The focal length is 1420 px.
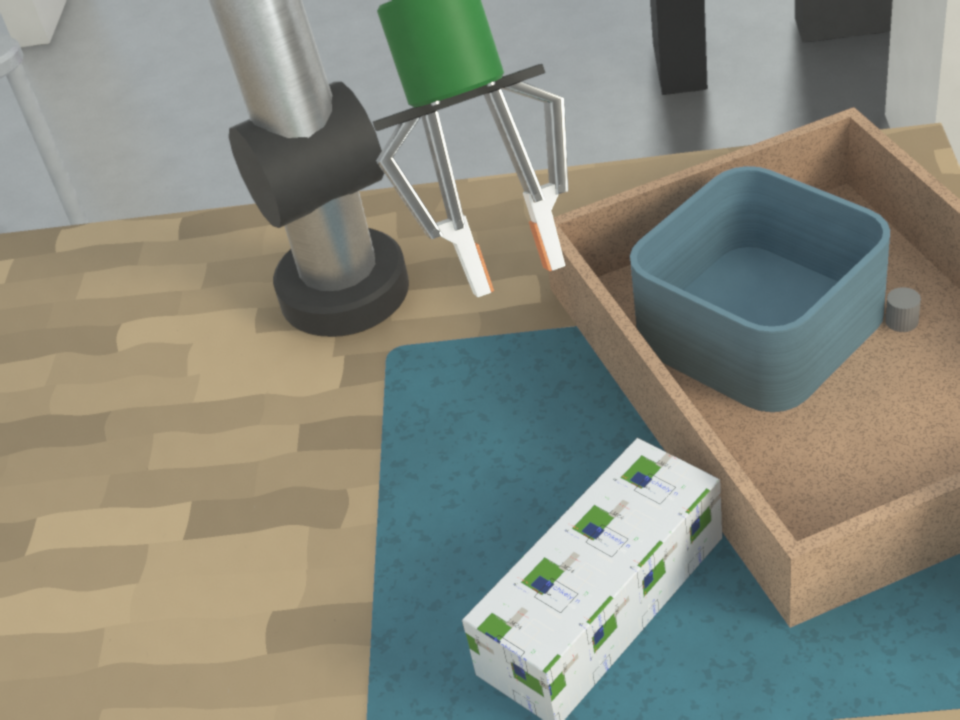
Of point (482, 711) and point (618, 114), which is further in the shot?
point (618, 114)

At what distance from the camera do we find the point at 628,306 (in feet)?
3.958

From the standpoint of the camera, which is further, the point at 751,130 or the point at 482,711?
the point at 751,130

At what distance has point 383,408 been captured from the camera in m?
1.164

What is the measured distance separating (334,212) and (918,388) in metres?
0.486

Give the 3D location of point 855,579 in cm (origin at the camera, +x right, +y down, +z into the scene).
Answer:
(25.2, 14.7, 95.3)

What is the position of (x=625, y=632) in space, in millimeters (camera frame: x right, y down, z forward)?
(98, 183, 954)

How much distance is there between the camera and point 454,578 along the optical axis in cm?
102.9

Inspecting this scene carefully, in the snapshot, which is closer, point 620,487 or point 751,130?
point 620,487

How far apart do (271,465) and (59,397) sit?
225mm

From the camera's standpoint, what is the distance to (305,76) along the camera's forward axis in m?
1.104

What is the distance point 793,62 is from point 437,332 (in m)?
1.594

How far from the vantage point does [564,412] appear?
1.132 metres

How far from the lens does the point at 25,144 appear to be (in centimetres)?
276.6

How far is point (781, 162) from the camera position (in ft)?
4.058

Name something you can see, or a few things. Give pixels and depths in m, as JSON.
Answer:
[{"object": "cap", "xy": [902, 309], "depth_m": 1.123}, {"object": "bin", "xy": [762, 278], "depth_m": 1.204}]

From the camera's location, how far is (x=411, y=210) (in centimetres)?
83.8

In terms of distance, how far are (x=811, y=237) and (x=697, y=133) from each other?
1343 millimetres
